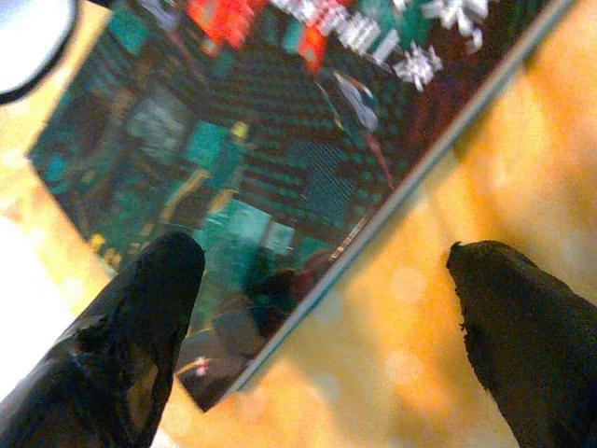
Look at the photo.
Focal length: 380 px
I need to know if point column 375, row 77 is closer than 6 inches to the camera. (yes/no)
Yes.
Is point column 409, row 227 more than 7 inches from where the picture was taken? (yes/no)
No.
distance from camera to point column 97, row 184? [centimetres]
15.7
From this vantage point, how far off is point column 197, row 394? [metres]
0.120
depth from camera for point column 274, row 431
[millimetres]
124
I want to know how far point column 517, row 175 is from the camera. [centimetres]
9.8
